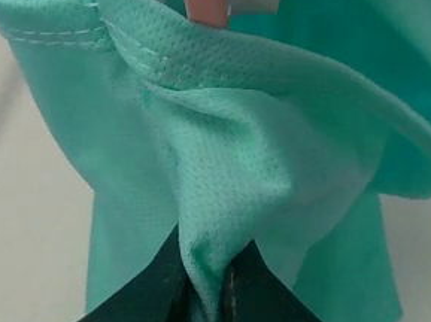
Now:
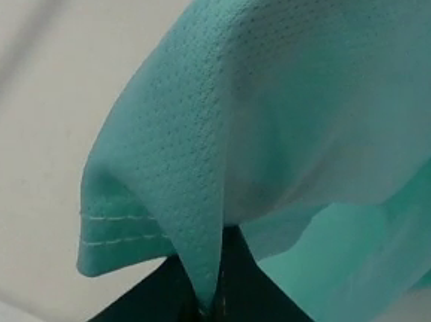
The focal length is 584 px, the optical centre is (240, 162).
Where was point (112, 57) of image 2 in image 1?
hidden
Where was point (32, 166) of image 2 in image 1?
[13, 224]
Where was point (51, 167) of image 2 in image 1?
[30, 224]
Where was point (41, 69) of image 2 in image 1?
[14, 134]
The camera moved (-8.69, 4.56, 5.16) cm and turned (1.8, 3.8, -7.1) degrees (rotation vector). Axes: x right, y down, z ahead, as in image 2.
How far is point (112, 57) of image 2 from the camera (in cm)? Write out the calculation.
Same point in image 1: hidden, so can't triangulate
Depth ≈ 55.2 cm
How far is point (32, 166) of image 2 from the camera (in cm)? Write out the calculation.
Same point in image 1: (13, 224)
Lens distortion: small
Corrected for the turn = (13, 224) rotated by (-1.8, -3.8, 7.1) degrees = (-41, 213)
Disparity in x = -41 − 32 = -73 px
Pixels from centre = -41 − 240 = -281 px
Depth = (focal length × move right − pixels from centre × move ahead) / disparity = (584 × (-8.69) − (-281) × 5.16) / (-73) = (-5074.96 − (-1449.96)) / (-73) = -3625 / (-73) = 49.7 cm
